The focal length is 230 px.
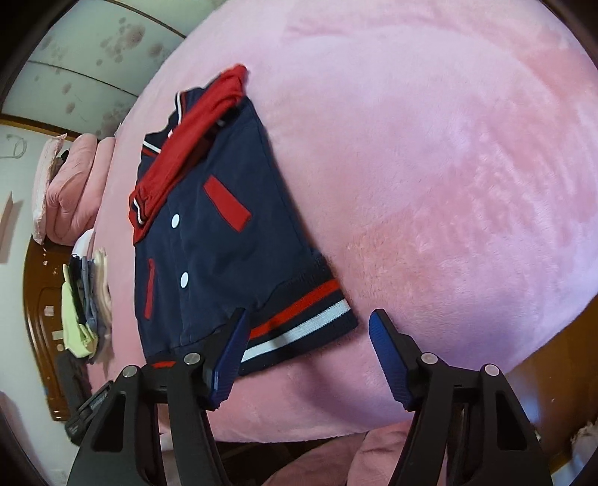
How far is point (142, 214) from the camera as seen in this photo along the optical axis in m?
0.350

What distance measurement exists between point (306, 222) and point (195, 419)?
146 millimetres

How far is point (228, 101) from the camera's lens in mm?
238

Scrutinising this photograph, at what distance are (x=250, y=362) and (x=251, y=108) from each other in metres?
0.263

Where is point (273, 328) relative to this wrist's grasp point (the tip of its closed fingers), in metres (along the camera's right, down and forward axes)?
(-0.026, 0.021, 0.035)

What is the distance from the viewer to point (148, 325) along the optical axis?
0.988 feet

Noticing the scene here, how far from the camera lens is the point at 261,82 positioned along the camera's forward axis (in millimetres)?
233

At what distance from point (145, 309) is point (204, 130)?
0.303 metres

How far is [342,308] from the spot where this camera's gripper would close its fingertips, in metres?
0.024

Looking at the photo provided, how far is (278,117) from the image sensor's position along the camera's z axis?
0.671 ft

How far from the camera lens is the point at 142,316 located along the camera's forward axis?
31.8cm

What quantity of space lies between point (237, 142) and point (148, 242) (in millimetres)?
256

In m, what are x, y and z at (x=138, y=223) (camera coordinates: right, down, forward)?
(-0.330, -0.053, 0.361)

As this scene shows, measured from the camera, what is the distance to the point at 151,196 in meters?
0.340

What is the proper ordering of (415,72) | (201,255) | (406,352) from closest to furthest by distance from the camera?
(406,352), (415,72), (201,255)

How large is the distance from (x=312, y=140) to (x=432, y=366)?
0.589 ft

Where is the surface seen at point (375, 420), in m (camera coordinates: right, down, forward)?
(0.047, 0.117, 0.122)

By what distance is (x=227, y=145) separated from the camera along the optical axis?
0.767 ft

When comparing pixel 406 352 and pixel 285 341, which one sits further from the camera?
pixel 285 341

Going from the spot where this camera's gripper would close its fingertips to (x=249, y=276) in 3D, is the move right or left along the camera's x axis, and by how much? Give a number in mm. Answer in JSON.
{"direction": "left", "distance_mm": 49}

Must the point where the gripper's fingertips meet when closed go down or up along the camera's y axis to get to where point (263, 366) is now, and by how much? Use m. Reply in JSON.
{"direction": "down", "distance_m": 0.057}

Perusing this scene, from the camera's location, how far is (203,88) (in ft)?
1.019

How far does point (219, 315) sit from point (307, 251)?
0.351 feet

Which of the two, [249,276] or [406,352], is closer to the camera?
[406,352]

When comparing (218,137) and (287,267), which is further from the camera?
(218,137)

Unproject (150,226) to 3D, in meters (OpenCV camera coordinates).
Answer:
(-0.283, -0.043, 0.345)

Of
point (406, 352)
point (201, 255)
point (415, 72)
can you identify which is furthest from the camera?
point (201, 255)
